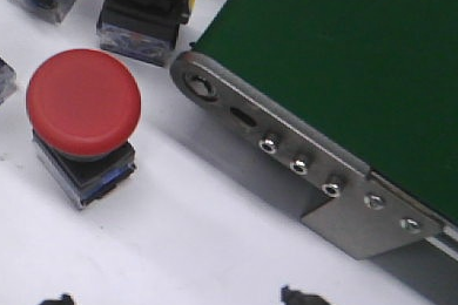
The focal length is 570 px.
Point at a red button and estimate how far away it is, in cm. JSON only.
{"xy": [83, 93], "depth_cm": 19.4}
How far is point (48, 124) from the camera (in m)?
0.190
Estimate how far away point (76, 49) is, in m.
0.199
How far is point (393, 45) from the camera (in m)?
0.224
